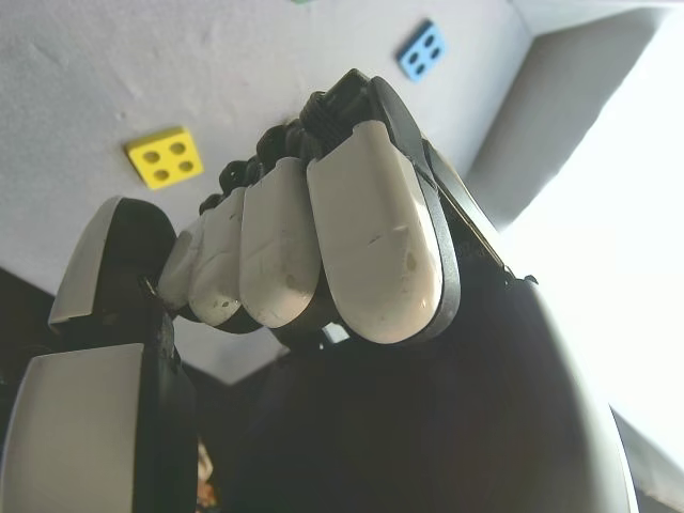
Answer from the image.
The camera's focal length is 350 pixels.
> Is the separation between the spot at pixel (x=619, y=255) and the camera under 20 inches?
yes
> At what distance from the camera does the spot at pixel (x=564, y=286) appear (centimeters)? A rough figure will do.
44
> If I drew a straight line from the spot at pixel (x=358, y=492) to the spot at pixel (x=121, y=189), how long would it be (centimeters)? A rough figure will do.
27
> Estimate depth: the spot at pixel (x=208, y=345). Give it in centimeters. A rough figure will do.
47
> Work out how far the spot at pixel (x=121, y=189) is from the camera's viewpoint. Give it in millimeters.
247
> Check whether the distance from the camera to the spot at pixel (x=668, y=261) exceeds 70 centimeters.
no
